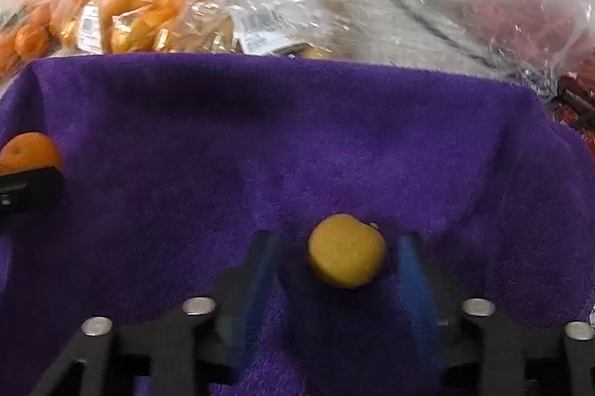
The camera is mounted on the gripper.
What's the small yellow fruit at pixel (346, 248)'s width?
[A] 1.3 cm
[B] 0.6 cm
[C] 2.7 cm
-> C
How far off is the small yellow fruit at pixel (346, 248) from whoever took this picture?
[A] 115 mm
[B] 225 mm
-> A
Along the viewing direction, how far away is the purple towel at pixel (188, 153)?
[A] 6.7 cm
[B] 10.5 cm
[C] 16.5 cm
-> C
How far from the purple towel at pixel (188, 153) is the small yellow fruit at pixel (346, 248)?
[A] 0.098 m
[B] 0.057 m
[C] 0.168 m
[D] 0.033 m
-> A
